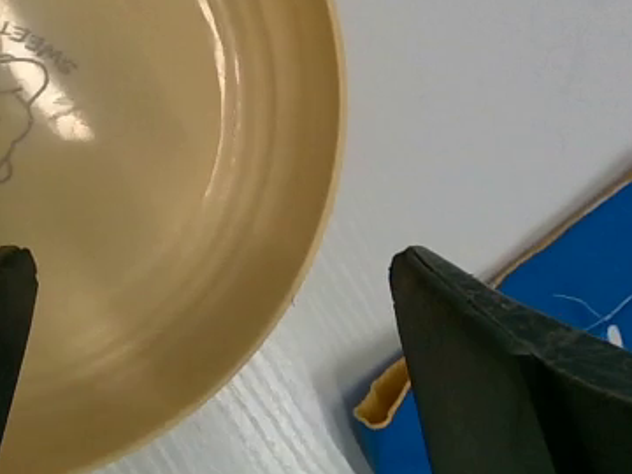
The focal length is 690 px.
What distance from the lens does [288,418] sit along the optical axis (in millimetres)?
235

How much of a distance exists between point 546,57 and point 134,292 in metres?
0.178

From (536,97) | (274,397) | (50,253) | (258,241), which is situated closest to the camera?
(50,253)

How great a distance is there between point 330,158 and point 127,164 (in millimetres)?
59

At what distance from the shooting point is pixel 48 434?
0.180 m

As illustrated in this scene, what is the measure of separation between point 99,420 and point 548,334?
131 millimetres

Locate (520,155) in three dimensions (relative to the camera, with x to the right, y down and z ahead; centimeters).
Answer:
(7.6, -3.1, 26.7)

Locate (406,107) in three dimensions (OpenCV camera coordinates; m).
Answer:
(0.031, -0.045, 0.240)

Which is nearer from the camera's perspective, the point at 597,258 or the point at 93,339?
the point at 93,339

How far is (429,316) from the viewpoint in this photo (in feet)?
0.435

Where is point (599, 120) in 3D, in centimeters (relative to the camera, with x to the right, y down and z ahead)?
(11.2, -4.7, 28.3)

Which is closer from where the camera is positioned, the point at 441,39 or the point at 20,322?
the point at 20,322

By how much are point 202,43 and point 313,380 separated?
117 mm

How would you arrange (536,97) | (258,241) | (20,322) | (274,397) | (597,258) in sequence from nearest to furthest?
(20,322) < (258,241) < (274,397) < (536,97) < (597,258)

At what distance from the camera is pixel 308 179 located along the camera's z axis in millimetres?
204

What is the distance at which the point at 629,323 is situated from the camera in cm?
29.9

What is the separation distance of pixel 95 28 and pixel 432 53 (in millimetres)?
118

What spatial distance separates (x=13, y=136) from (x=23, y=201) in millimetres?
18

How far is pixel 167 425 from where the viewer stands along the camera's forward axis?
0.611 feet

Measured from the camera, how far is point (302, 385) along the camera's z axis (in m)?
0.235

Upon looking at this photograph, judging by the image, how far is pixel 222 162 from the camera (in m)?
0.207

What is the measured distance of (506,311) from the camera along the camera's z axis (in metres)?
0.109

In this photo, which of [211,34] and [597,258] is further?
[597,258]
